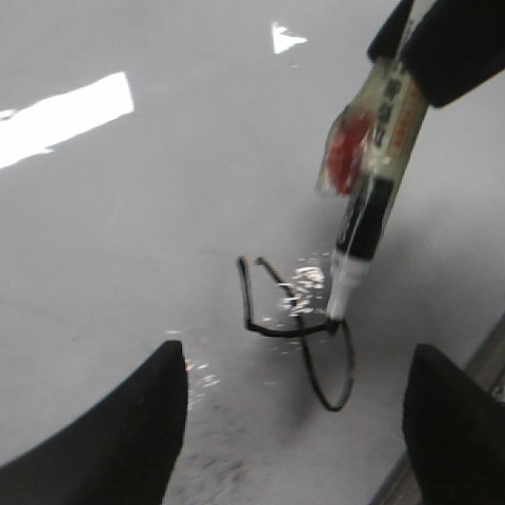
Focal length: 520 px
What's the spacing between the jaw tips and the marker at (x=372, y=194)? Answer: 7.1 centimetres
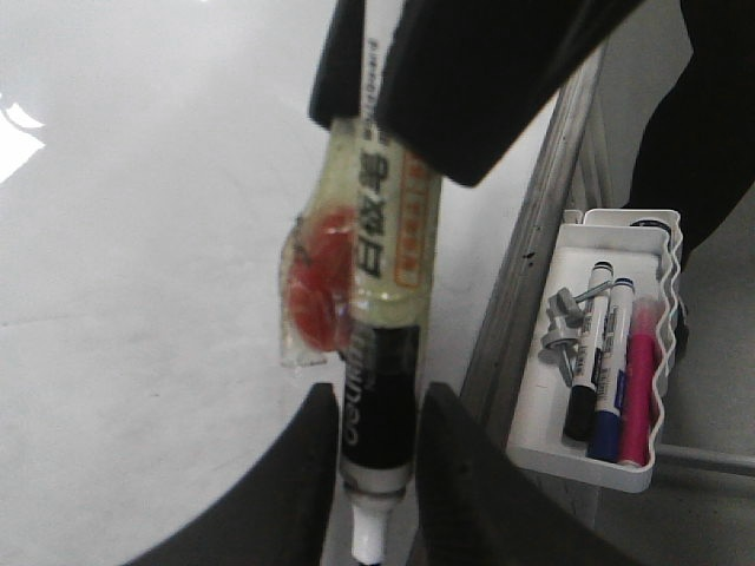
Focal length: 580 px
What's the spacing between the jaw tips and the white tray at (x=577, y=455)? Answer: 28.4 centimetres
